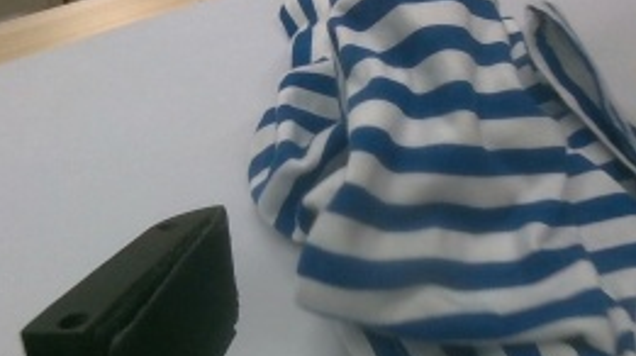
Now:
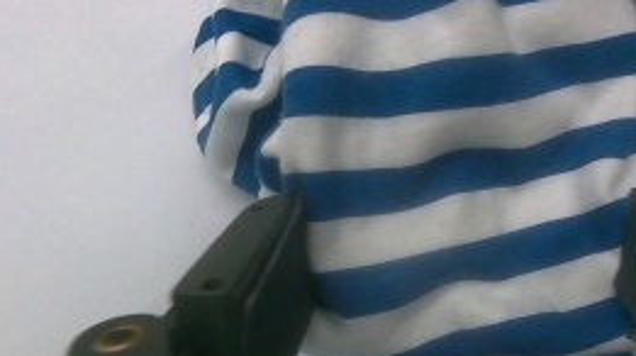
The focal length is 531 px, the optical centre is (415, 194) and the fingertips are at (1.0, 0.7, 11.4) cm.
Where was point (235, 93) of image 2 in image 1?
[288, 161]
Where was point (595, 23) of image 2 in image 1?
[534, 137]
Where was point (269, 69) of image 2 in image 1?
[314, 147]
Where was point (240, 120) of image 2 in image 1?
[287, 181]
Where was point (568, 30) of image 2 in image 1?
[517, 139]
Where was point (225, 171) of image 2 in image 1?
[270, 217]
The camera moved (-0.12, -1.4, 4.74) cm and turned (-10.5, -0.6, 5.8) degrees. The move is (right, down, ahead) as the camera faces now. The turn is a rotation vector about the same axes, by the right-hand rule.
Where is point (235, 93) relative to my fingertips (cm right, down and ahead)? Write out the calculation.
Match in image 1: (288, 161)
Lens distortion: small
Without the rotation = (288, 161) rotated by (10.5, 0.6, -5.8) degrees = (283, 75)
Disparity in x = 283 - 235 = 48 px
Pixels from centre = 283 - 415 = -132 px
Depth = (focal length · move right - pixels from centre · move ahead) / disparity = (531 · (-0.12) - (-132) · 4.74) / 48 = (-63.72 - (-625.68)) / 48 = 561.96 / 48 = 11.7 cm
Right of the camera = (x - centre x) · depth / focal length = (235 - 415) · 11.7 / 531 = -4.0 cm
Down from the camera = (y - centre y) · depth / focal length = (93 - 194) · 11.7 / 531 = -2.2 cm
Offset = (right, down, depth) - fingertips = (-4.0, -2.2, 11.7) - (1.0, 0.7, 11.4) = (-5.0, -2.9, 0.3) cm
Between the fingers? no
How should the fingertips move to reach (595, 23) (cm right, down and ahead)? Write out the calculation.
Match in image 1: (534, 137)
Lens distortion: small
Without the rotation = (534, 137) rotated by (10.5, 0.6, -5.8) degrees = (533, 23)
Disparity in x = 533 - 595 = -62 px
Pixels from centre = 533 - 415 = 118 px
Depth = (focal length · move right - pixels from centre · move ahead) / disparity = (531 · (-0.12) - 118 · 4.74) / (-62) = (-63.72 - 559.32) / (-62) = -623.04 / (-62) = 10.0 cm
Right of the camera = (x - centre x) · depth / focal length = (595 - 415) · 10.0 / 531 = 3.4 cm
Down from the camera = (y - centre y) · depth / focal length = (23 - 194) · 10.0 / 531 = -3.2 cm
Offset = (right, down, depth) - fingertips = (3.4, -3.2, 10.0) - (1.0, 0.7, 11.4) = (2.4, -3.9, -1.4) cm
Between the fingers? no
